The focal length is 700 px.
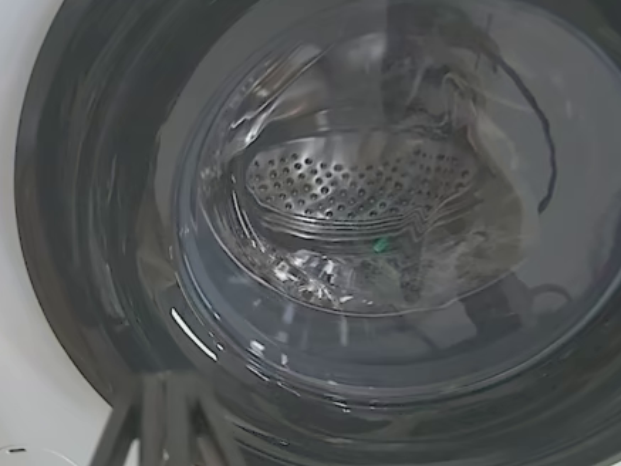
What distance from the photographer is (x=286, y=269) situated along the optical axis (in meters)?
0.592

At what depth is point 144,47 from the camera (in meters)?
0.440

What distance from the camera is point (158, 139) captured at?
0.495m

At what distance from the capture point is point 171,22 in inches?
17.13

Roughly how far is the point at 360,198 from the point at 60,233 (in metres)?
0.229

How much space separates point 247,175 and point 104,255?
12.4cm

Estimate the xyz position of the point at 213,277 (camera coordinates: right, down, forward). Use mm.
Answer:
(-79, 36, 573)

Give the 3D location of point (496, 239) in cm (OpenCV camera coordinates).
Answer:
(13.6, 0.7, 57.1)

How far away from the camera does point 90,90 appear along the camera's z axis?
0.440m

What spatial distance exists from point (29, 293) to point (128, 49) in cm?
21.5

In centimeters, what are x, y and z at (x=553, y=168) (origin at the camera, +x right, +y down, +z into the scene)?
(16.1, -4.1, 52.9)

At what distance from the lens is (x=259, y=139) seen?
0.521m

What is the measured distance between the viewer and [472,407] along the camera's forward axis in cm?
62.3

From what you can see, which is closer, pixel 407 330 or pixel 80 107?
pixel 80 107

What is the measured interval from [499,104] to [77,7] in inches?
10.88

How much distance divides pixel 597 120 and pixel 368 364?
256 millimetres

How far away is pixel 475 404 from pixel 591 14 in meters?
0.312

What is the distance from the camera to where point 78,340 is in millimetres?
538

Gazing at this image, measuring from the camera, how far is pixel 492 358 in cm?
61.3
